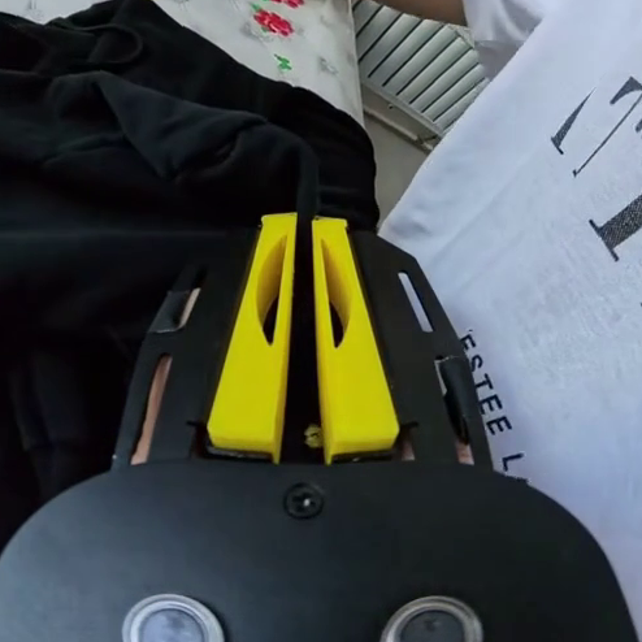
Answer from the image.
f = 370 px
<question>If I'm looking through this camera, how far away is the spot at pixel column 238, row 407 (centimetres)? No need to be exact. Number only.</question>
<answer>7</answer>
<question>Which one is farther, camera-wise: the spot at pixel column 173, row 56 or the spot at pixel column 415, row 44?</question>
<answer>spot at pixel column 415, row 44</answer>
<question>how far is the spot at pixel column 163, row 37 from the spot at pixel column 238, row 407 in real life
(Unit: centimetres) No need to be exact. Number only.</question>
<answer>40</answer>
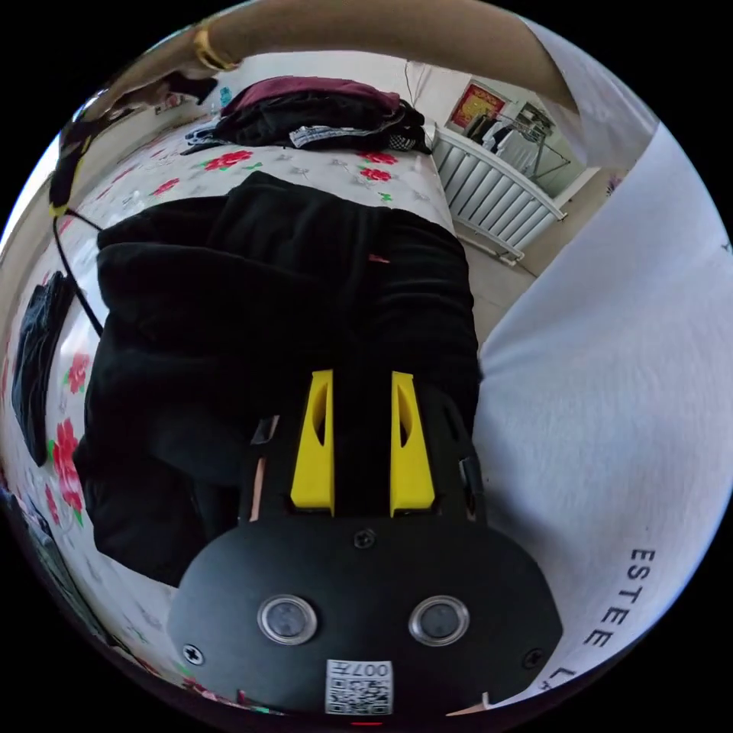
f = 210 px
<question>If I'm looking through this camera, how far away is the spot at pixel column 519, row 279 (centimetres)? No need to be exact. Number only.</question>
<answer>186</answer>
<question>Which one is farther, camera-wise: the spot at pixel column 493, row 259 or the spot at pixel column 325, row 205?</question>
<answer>spot at pixel column 493, row 259</answer>
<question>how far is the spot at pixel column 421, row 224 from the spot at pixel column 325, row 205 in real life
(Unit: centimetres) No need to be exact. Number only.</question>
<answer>16</answer>
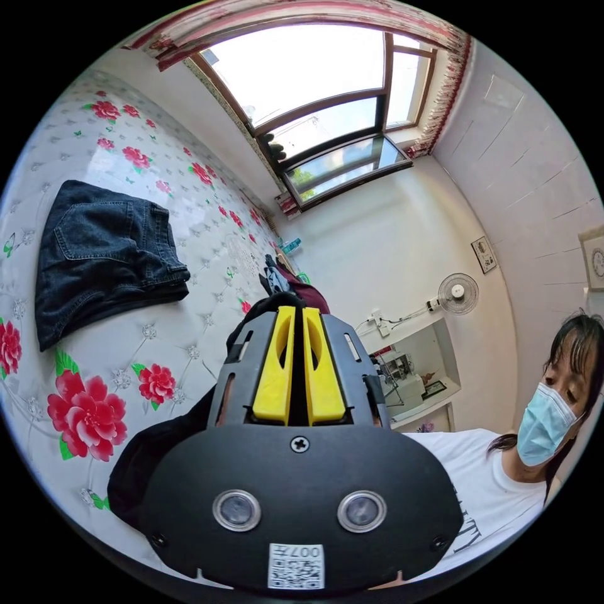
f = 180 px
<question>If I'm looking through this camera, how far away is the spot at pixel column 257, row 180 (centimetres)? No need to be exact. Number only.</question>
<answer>151</answer>
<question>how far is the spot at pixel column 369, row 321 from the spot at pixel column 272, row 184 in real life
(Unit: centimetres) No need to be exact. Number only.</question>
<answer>188</answer>
